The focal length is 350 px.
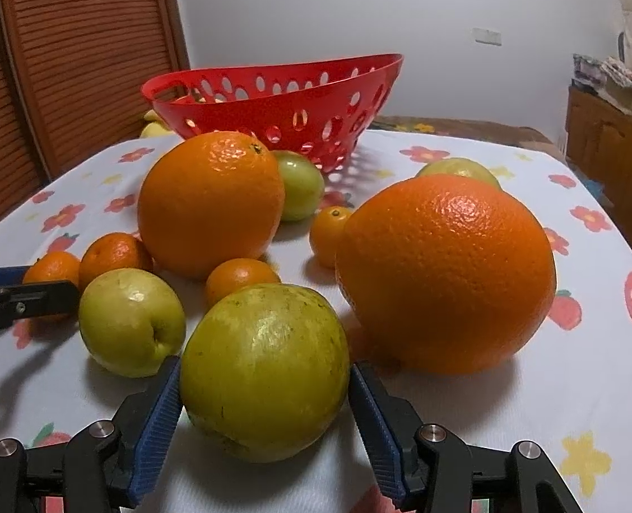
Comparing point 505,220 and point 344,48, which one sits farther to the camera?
point 344,48

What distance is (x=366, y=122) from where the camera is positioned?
0.27m

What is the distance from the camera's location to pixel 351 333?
0.529 feet

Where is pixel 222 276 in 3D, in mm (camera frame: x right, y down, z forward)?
(-42, 9, 151)

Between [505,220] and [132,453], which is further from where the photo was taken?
[505,220]

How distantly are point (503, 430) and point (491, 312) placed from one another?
0.06m

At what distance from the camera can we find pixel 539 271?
0.327 ft

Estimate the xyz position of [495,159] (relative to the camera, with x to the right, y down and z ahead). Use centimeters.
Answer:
(20.1, -10.8, 33.7)

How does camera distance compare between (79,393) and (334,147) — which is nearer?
(79,393)

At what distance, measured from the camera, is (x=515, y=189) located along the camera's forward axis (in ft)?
0.92

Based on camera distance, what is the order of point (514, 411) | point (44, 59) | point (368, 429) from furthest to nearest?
point (44, 59) > point (514, 411) > point (368, 429)

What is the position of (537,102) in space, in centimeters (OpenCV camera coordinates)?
(143.3, -96.9, 169.4)

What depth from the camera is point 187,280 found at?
7.60 inches

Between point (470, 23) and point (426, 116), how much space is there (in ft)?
2.27

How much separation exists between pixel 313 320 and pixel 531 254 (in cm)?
7.6

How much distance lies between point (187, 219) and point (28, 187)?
2.821 feet

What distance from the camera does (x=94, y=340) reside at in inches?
4.57

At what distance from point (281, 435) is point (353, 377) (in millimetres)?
32

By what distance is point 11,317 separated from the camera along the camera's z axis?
116 mm

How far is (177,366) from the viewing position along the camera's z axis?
10.0 centimetres

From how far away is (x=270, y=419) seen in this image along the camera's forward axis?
8.4cm

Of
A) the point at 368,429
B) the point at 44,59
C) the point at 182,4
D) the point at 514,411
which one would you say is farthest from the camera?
the point at 182,4

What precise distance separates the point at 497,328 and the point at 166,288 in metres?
0.13
